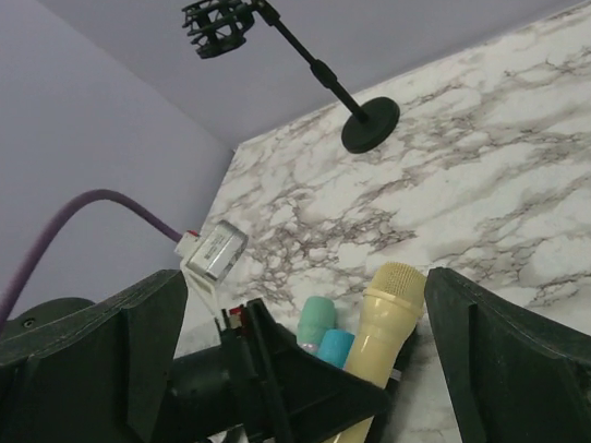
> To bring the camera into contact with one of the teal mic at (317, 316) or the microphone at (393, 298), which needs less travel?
The microphone.
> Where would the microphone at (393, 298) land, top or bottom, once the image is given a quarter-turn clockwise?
Bottom.
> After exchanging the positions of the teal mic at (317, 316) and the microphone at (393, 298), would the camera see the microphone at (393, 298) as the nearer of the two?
No.
